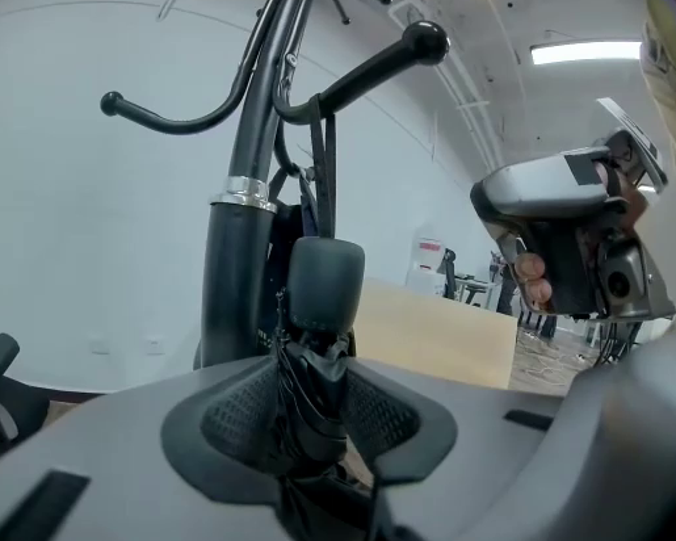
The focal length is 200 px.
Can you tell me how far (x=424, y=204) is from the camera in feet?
8.017

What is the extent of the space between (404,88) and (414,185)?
1233mm

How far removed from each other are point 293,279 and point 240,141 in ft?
0.374

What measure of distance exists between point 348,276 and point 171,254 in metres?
1.014

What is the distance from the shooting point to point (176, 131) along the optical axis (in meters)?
0.100

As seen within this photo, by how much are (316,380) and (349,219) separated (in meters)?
1.508

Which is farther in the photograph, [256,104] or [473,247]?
[473,247]

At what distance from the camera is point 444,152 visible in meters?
2.724

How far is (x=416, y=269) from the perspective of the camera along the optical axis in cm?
228.5

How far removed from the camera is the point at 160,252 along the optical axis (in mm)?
706

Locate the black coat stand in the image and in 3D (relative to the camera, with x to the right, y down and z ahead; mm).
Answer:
(244, 271), at (-64, 1, 127)

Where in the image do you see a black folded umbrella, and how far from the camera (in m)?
(315,424), 0.099 m

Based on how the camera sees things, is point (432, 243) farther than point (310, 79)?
Yes

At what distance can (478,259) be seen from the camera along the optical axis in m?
4.434

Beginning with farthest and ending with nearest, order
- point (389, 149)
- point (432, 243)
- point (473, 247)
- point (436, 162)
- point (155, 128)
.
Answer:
point (473, 247) > point (436, 162) > point (432, 243) > point (389, 149) > point (155, 128)

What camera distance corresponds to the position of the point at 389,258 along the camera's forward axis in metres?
2.007

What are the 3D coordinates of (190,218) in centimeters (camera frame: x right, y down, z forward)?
(-70.6, -25.1, 78.4)

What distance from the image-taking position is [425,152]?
2348 mm

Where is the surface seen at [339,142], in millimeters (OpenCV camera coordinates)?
(34, -972, 1353)
